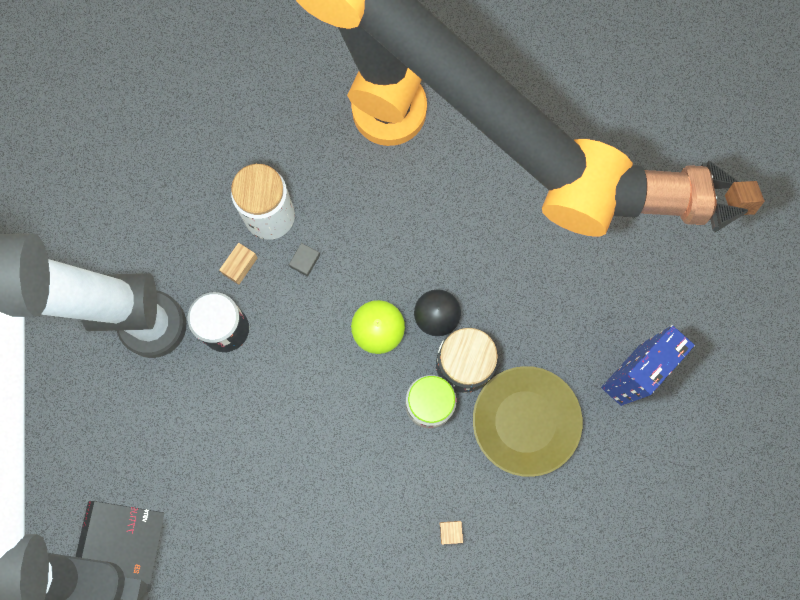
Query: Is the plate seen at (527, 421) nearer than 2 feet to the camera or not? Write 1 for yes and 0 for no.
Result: 0
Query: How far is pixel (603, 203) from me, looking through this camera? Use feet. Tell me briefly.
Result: The camera sees pixel (603, 203) at a depth of 4.2 feet.
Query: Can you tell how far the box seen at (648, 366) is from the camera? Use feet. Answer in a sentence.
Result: The z-distance from the camera to the box seen at (648, 366) is 4.3 feet.
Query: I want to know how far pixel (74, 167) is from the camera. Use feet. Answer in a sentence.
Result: The estimated depth of pixel (74, 167) from the camera is 5.1 feet.
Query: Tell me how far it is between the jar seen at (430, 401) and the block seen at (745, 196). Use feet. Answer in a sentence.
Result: The estimated distance from the block seen at (745, 196) to the jar seen at (430, 401) is 1.7 feet.
